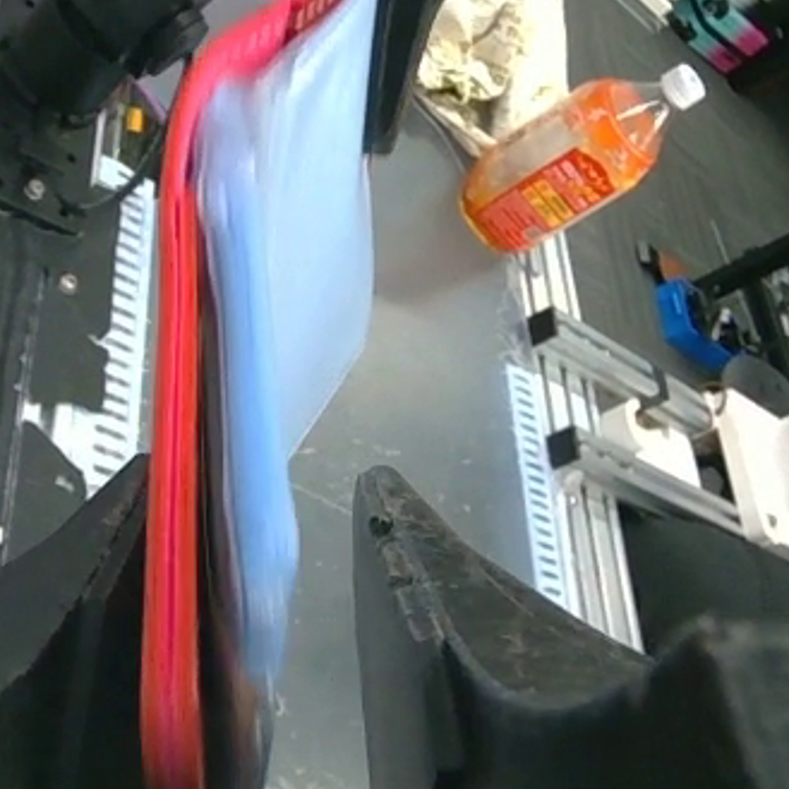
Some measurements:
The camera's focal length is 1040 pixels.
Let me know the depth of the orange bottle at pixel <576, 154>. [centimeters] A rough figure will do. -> ~79 cm.
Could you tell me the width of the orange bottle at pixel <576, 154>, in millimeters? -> ~85 mm.
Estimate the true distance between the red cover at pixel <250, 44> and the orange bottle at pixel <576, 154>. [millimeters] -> ~714 mm.
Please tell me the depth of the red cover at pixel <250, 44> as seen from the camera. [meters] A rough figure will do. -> ~0.13 m.
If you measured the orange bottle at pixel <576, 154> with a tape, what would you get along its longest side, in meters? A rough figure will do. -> ~0.21 m.
